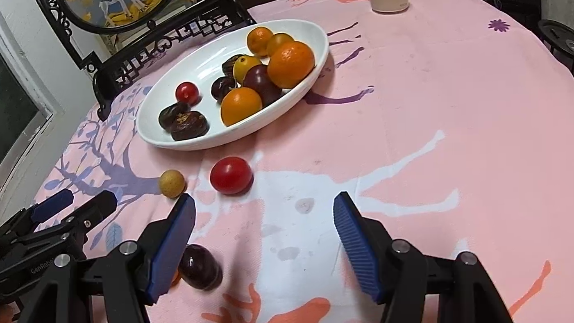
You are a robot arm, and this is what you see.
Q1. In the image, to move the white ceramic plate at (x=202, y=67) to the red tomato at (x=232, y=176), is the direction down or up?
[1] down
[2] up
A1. 1

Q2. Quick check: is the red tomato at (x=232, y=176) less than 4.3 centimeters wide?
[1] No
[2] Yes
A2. 2

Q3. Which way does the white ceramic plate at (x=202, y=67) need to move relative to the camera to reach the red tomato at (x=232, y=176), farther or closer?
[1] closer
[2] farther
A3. 1

